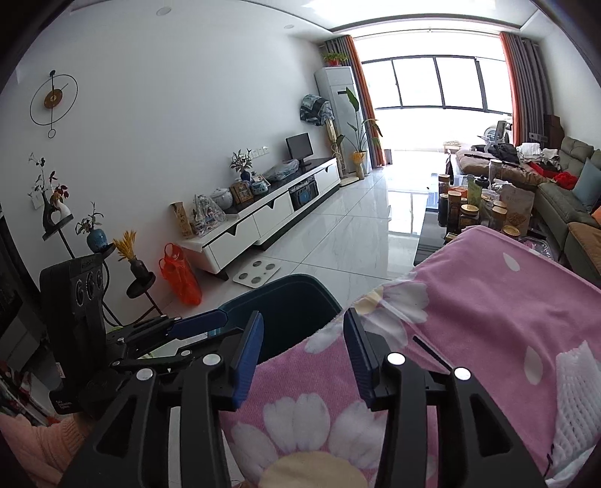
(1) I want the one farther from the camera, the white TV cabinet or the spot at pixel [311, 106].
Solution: Between the white TV cabinet and the spot at pixel [311, 106], the more distant from the lens is the spot at pixel [311, 106].
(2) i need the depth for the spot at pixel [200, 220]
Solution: Relative to the camera, the spot at pixel [200, 220] sits at a depth of 1.58 m.
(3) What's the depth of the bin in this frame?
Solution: The photo places the bin at a depth of 0.40 m.
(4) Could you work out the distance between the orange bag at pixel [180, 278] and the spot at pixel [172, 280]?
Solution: Straight-line distance, the orange bag at pixel [180, 278] to the spot at pixel [172, 280]: 0.06 m.
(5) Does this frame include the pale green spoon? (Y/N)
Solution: N.
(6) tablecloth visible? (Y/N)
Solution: Y.
